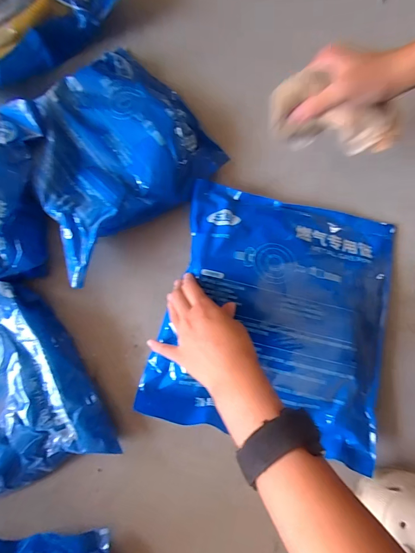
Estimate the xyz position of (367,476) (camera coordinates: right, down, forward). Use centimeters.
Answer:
(17.7, 22.2, 35.9)

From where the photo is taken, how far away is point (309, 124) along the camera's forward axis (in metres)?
0.347

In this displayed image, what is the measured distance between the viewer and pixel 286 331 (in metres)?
0.384

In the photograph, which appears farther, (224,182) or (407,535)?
(224,182)

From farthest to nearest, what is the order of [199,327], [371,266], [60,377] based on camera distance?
[371,266]
[60,377]
[199,327]

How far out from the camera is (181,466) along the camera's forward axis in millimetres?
389

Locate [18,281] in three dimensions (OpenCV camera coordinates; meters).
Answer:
(-0.239, 0.006, 0.409)

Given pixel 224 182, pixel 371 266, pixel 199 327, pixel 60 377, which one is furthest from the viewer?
pixel 224 182

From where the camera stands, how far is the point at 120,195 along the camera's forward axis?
39.1 centimetres

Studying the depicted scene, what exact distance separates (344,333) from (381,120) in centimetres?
23.7

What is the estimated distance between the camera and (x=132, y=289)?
16.75 inches

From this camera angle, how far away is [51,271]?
0.435 metres

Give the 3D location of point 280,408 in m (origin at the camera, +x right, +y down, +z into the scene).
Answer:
(0.053, 0.097, 0.236)

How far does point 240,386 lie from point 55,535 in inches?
11.75

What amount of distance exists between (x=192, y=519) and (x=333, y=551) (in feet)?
0.897

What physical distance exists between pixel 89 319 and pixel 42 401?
0.106 meters

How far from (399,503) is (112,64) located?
636 mm

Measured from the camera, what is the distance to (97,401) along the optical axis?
0.386 metres

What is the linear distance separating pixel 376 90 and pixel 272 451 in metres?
0.335

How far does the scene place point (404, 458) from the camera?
1.283 feet

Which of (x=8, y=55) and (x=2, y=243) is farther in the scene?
(x=8, y=55)

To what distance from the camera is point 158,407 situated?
35.8 centimetres

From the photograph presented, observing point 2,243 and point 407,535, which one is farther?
point 2,243
